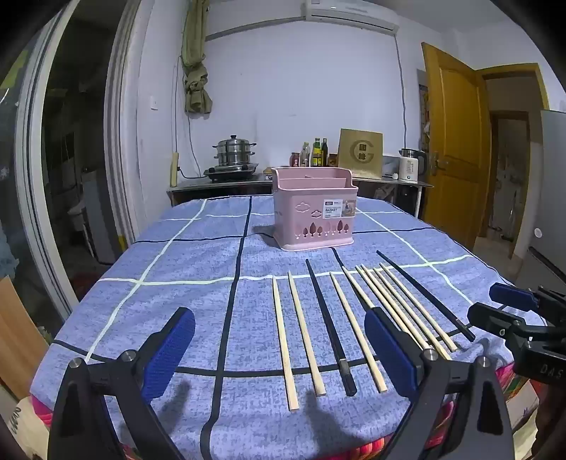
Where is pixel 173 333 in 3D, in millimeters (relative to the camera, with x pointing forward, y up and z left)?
(80, -37, 46)

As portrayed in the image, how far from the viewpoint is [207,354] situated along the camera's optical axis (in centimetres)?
18.2

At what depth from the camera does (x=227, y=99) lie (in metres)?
1.449

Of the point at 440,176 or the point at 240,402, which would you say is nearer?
the point at 240,402

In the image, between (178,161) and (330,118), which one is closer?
(178,161)

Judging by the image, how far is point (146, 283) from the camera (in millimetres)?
285

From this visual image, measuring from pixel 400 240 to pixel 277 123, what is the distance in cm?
151.8

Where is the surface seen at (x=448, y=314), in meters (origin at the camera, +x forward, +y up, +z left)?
(0.208, -0.086, -0.215)

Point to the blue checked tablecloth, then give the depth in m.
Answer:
(198, 283), 0.290 m

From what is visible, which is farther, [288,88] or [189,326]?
[288,88]

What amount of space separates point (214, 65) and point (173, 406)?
2.089m

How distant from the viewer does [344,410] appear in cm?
12.8

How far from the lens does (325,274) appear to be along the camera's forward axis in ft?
1.022

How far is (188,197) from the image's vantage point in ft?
4.775

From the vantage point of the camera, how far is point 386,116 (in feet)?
4.724

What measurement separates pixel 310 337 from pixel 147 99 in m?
1.429

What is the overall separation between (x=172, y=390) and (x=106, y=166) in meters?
1.374

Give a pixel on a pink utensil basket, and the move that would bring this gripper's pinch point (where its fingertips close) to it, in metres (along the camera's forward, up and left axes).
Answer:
(312,209), offset (0.232, 0.100, -0.055)

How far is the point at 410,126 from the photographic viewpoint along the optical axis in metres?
1.450
